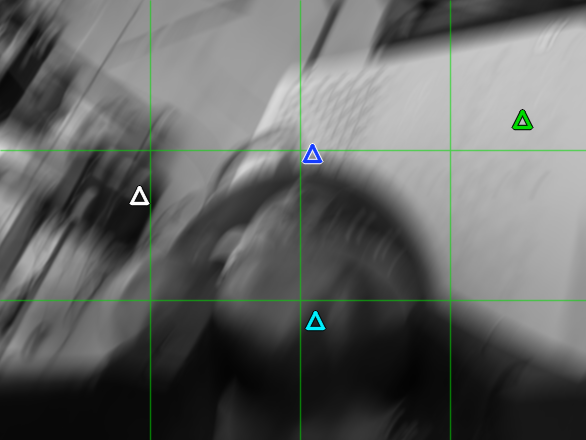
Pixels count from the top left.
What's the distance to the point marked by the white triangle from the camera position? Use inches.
89.2
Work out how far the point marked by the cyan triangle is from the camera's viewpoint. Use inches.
2.9
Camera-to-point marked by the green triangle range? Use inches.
7.5
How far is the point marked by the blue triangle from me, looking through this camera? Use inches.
10.7
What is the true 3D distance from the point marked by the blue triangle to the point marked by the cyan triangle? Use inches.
8.2
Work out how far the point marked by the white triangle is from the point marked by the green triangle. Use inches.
90.8
